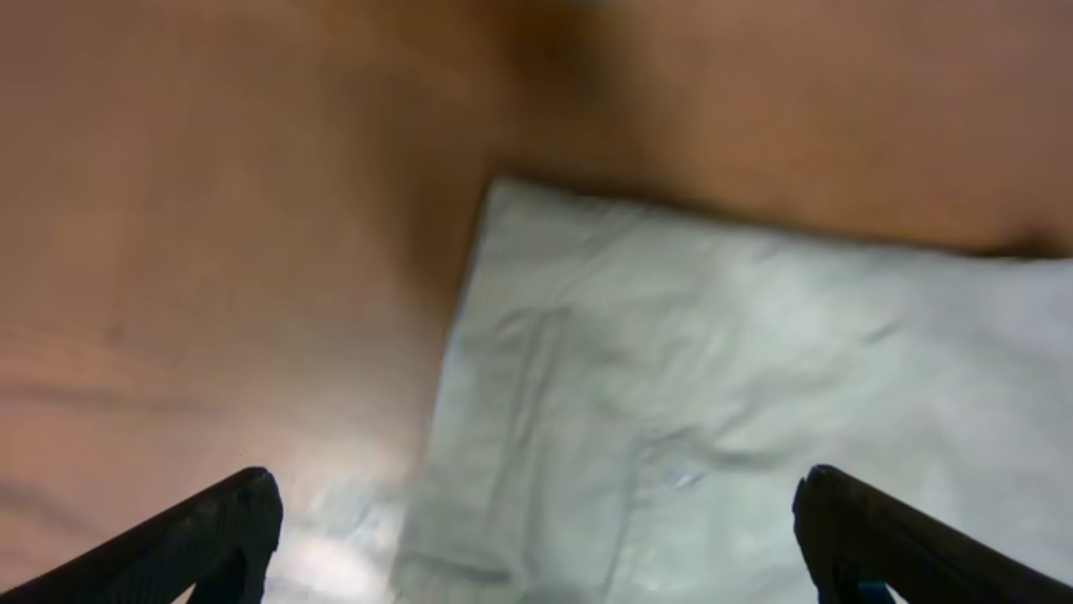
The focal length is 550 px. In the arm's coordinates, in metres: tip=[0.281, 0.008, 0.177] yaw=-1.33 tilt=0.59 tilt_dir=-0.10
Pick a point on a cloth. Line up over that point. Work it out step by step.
Cloth: at (691, 354)
Where the gripper would land: (459, 404)
Offset right in the picture ≈ 0.128 m
Offset up in the picture ≈ 0.025 m
Picture right, in the arm's axes = (cos(yaw), sin(yaw)) = (cos(-1.33), sin(-1.33)) = (0.238, -0.971)
Picture up, in the arm's axes = (-sin(yaw), cos(yaw)) = (0.971, 0.238)
Move = offset right × picture right + offset up × picture up = 0.128 × (0.238, -0.971) + 0.025 × (0.971, 0.238) = (0.055, -0.118) m
Goal = tip + move = (0.281, 0.008) + (0.055, -0.118) = (0.336, -0.110) m
Distance to move = √(0.055² + (-0.118)²) = 0.130 m
Lined up before moving (within 0.02 m)? 0.130 ≥ 0.02, so no
